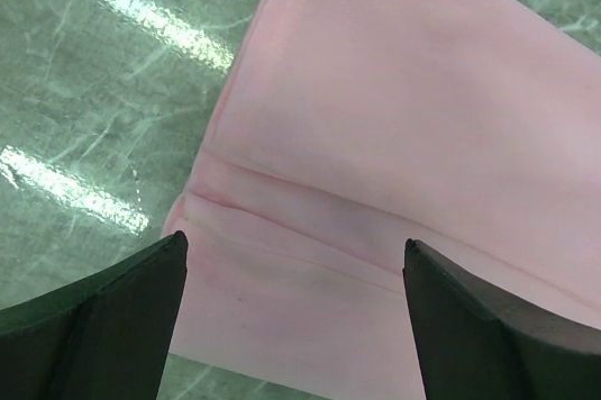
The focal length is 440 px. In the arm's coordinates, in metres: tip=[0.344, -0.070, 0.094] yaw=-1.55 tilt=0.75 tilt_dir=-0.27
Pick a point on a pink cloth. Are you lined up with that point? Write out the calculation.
Pink cloth: at (399, 102)
Going straight down, the gripper lands at: (260, 202)
Offset right in the image ≈ 0.074 m
Offset up in the image ≈ 0.052 m
Image right, in the arm's axes = (cos(yaw), sin(yaw)) = (cos(-1.55), sin(-1.55)) = (0.021, -1.000)
Image up, in the arm's axes = (-sin(yaw), cos(yaw)) = (1.000, 0.021)
Move = offset right × image right + offset up × image up = 0.074 × (0.021, -1.000) + 0.052 × (1.000, 0.021) = (0.054, -0.073) m
Goal = tip + move = (0.344, -0.070) + (0.054, -0.073) = (0.398, -0.143) m
Distance to move = √(0.054² + (-0.073)²) = 0.091 m
Lined up (within 0.02 m)? 0.091 ≥ 0.02, so no
